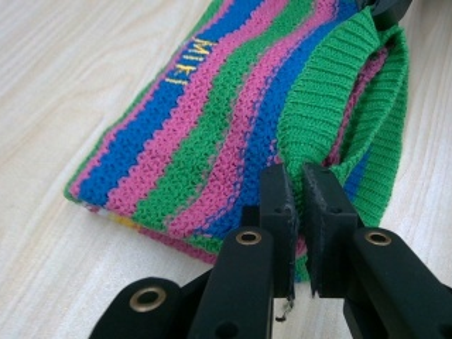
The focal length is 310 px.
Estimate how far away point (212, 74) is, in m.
0.13
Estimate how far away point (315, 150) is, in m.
0.10
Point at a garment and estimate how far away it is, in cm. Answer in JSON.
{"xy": [278, 88], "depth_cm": 11.5}
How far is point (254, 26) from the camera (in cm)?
16.6
